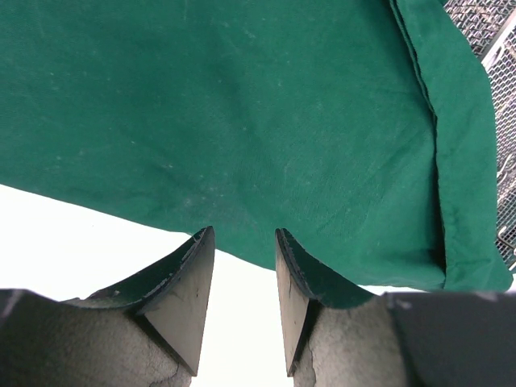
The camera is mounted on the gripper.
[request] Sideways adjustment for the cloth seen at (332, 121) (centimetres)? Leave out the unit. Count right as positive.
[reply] 5.7
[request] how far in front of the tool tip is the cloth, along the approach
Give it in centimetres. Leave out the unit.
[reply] 10.2
